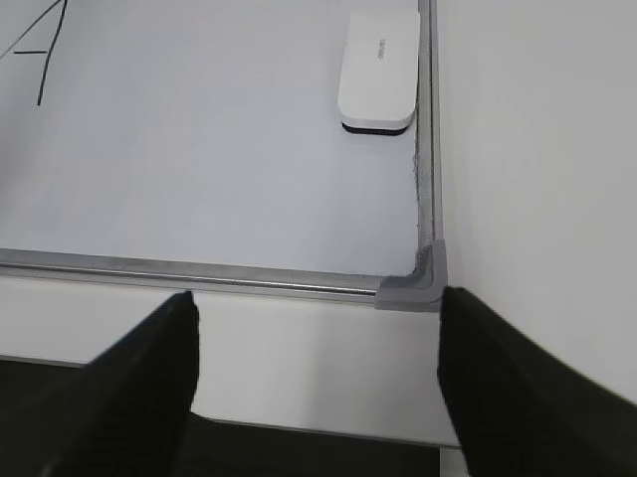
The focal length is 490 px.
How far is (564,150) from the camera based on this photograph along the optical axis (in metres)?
0.388

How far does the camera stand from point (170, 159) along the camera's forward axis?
1.334 feet

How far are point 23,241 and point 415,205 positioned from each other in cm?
30.0

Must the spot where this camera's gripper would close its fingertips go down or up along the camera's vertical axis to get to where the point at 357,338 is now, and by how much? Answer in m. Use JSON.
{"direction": "down", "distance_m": 0.053}

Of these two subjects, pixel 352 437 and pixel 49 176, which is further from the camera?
pixel 49 176

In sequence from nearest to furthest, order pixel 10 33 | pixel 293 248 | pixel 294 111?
pixel 293 248, pixel 294 111, pixel 10 33

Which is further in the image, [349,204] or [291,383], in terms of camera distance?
[349,204]

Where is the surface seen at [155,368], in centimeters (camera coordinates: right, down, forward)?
(-3.1, 2.8, 9.2)

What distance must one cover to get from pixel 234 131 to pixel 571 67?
0.301m

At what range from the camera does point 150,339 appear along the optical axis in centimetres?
9.3

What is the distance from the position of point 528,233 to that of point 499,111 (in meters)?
0.117

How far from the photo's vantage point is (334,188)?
381 millimetres

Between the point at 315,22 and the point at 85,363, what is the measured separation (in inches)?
14.26

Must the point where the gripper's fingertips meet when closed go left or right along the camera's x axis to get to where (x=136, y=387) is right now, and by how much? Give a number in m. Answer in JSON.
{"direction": "left", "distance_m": 0.030}

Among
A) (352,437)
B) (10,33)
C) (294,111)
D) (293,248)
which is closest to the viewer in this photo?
(352,437)

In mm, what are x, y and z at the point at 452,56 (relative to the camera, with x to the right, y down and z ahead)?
(121, -151, 450)

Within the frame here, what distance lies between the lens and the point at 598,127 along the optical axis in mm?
397

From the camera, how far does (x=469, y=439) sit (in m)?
0.101

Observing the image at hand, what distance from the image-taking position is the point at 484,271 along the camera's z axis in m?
0.341

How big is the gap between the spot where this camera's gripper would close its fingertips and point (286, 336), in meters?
0.213

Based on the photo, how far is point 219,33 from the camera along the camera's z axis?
0.483m

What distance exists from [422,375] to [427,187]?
0.464 ft

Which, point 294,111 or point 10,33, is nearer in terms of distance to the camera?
point 294,111

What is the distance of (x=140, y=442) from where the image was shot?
8.5 centimetres

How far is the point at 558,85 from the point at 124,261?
15.05 inches

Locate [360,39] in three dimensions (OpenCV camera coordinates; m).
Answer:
(0.036, -0.163, 0.439)

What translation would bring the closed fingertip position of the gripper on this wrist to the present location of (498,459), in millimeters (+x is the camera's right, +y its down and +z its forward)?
(32, 17, -35)
